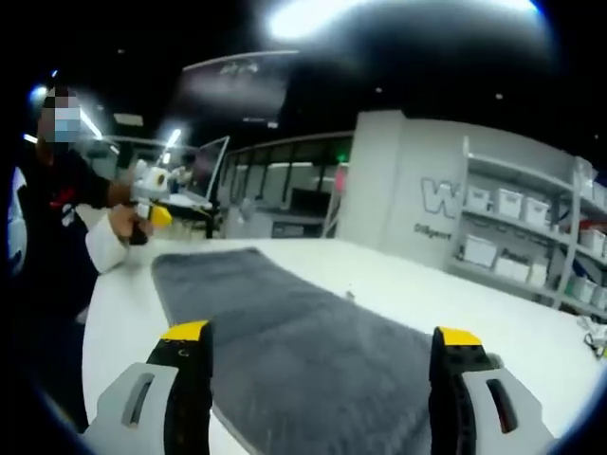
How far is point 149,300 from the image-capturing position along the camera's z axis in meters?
0.23

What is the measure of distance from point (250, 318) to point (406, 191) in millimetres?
2640

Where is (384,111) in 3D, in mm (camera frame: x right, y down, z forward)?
(1060, -1911, 2552)

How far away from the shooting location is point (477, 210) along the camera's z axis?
1.47 metres

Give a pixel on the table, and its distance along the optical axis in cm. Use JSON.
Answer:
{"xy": [455, 294], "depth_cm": 55.6}

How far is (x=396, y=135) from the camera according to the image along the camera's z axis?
248.6cm

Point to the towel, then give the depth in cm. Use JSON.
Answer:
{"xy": [285, 313], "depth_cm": 32.8}

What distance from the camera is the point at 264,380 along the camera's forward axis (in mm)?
173

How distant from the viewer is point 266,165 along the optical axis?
16.049ft

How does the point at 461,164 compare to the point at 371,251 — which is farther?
the point at 461,164

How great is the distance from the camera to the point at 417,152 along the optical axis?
91.71 inches

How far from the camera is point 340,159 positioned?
12.054 ft

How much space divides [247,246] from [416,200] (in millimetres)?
2352

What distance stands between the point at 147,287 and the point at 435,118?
3222 millimetres

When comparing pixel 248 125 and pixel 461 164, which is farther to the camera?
pixel 461 164

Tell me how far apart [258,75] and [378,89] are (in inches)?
97.46

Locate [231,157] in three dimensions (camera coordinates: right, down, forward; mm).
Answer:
(-2614, -2401, 5543)

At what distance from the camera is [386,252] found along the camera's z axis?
2654 millimetres

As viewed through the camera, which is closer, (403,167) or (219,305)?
(219,305)
